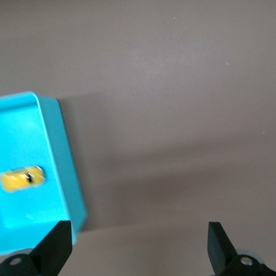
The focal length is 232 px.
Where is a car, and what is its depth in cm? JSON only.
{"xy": [21, 180], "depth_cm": 54.2}
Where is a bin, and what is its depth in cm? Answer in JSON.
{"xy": [61, 153], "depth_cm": 50.0}
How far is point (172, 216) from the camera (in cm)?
57.1
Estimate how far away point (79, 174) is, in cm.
56.5
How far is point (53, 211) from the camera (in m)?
0.587
